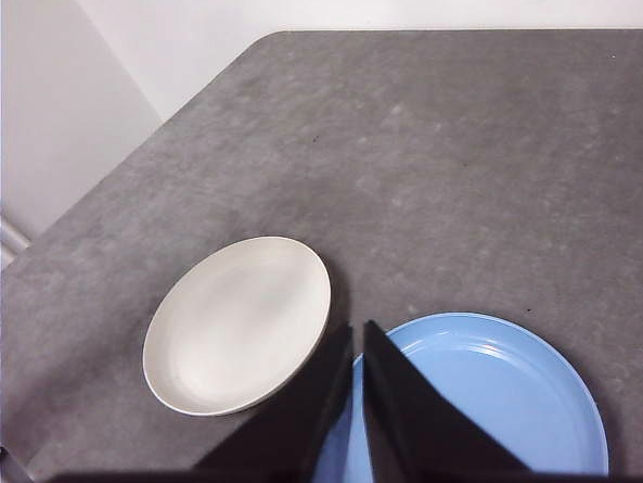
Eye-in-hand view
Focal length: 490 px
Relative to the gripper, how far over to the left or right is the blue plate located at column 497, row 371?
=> 0.112 meters right
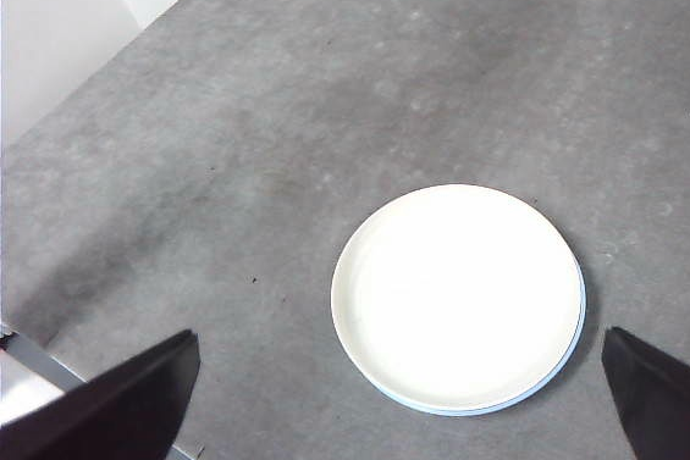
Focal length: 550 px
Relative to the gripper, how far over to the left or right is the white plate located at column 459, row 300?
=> 0.050 meters right
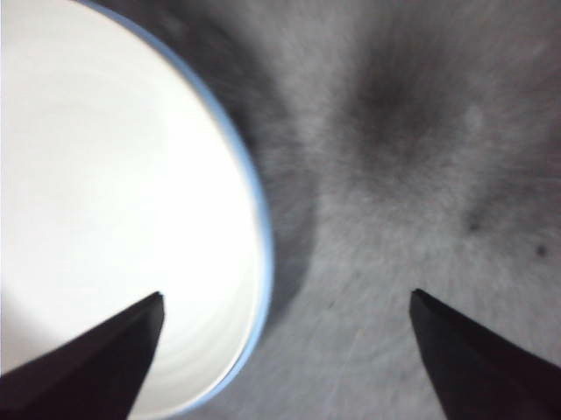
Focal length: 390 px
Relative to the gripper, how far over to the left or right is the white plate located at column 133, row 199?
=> 0.073 meters left
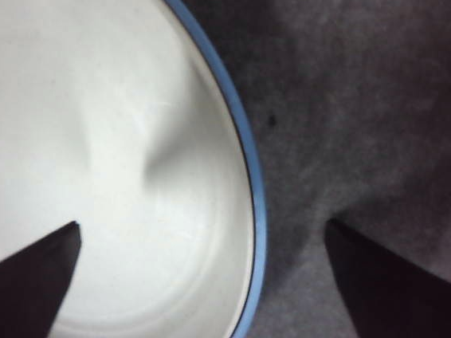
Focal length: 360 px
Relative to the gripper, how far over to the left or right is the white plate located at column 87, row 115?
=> 0.048 meters left
